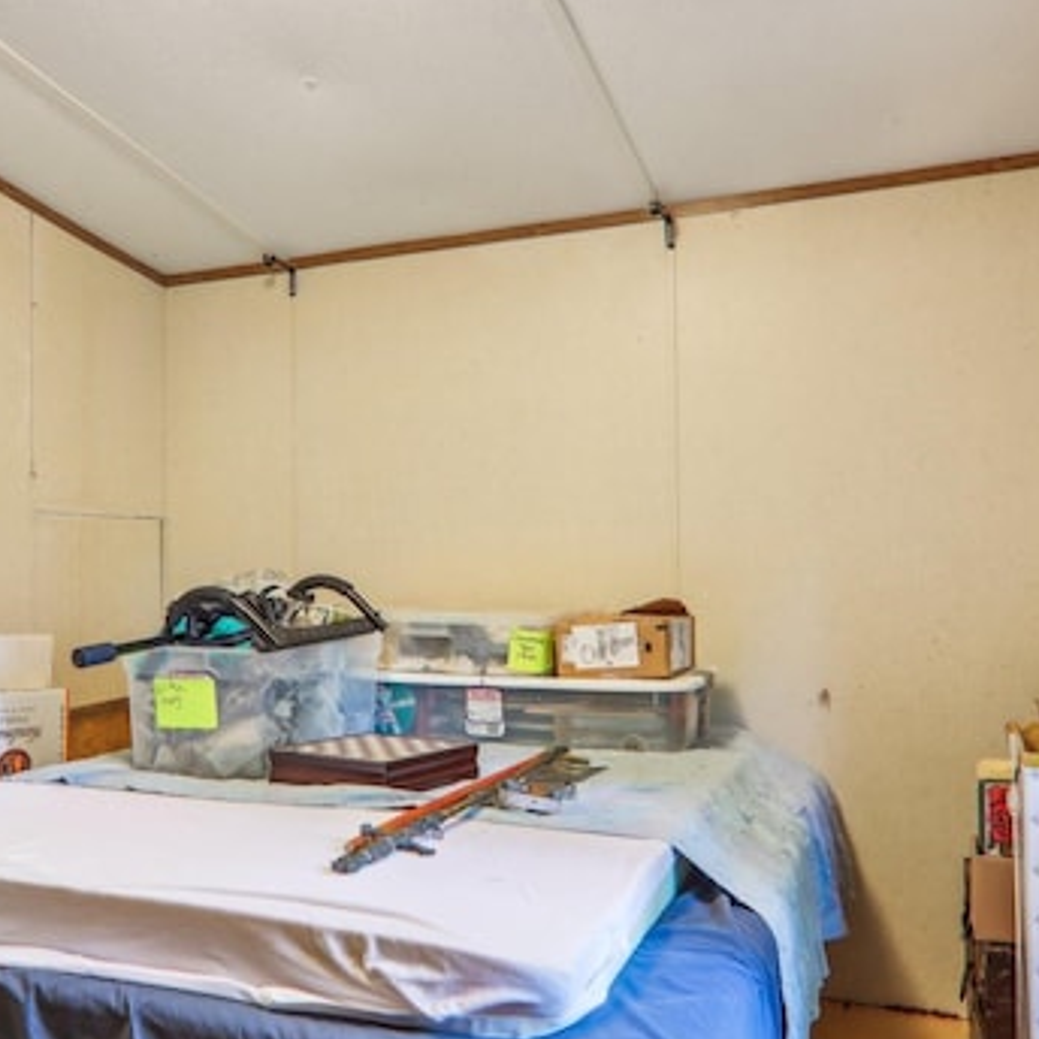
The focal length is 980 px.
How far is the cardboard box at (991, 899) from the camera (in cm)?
216.6
